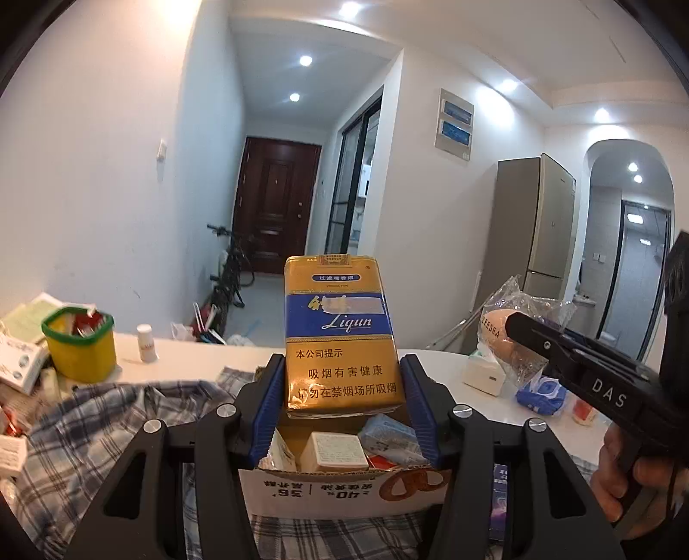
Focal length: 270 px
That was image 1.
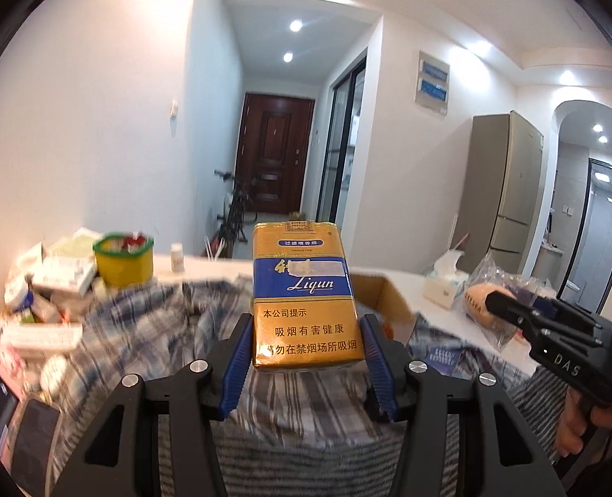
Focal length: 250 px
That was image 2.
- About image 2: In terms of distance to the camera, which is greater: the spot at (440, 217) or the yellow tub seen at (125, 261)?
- the spot at (440, 217)
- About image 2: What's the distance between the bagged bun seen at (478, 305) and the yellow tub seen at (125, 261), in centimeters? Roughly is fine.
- ~55 centimetres
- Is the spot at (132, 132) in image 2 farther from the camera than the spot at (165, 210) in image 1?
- nope
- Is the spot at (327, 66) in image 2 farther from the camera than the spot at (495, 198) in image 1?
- yep
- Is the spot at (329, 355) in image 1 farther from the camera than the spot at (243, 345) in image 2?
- yep
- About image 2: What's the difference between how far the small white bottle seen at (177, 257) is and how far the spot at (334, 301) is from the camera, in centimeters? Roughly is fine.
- ~40 centimetres
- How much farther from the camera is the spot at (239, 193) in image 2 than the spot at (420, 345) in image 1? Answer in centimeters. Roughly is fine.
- 53 centimetres
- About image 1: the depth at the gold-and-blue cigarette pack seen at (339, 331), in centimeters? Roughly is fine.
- ~12 centimetres
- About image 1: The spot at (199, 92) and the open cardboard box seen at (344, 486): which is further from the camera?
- the spot at (199, 92)
